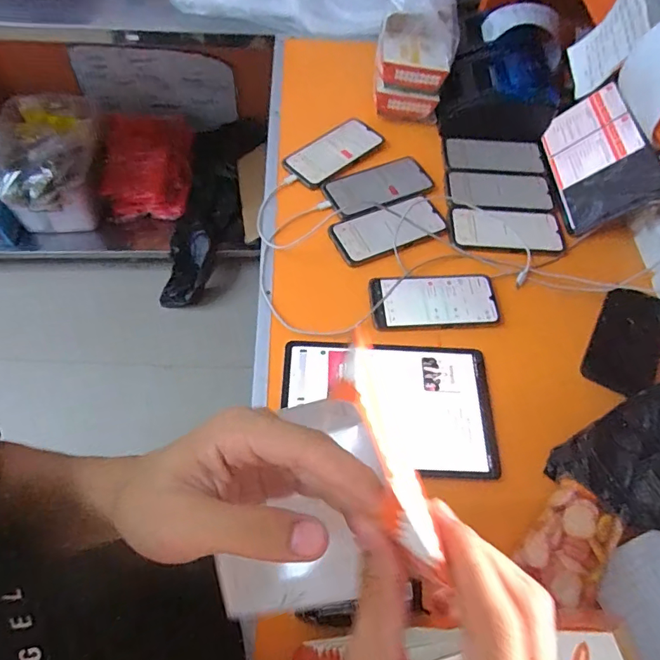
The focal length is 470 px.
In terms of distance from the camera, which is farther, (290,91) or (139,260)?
(139,260)

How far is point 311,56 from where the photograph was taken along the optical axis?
0.971m

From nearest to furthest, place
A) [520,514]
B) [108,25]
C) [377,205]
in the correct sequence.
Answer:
1. [520,514]
2. [377,205]
3. [108,25]

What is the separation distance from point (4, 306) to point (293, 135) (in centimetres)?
120.9

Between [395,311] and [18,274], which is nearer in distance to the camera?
[395,311]

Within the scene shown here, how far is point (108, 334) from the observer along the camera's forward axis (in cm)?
160.6

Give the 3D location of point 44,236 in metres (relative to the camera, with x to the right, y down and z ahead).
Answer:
(-0.918, -0.301, 1.522)

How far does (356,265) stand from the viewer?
666 mm

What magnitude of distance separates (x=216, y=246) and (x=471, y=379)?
1.232m

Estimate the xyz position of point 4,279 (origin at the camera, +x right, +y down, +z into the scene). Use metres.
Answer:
(-1.112, -0.172, 1.617)

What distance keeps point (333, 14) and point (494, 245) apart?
2.157 feet

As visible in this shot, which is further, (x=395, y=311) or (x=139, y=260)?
(x=139, y=260)

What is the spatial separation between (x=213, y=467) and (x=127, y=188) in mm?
1546

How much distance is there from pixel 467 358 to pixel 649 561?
0.276 m

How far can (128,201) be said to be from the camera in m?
1.547

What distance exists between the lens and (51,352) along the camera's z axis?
1588 mm

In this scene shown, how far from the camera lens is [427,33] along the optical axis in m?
0.749

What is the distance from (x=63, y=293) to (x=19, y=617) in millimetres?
1637

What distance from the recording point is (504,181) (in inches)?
29.79

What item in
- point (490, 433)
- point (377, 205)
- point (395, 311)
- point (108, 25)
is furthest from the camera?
point (108, 25)

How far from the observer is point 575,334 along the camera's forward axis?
62.3cm

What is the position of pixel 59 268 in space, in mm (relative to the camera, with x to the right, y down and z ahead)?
(-923, -209, 1617)

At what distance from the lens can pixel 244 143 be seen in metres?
1.870
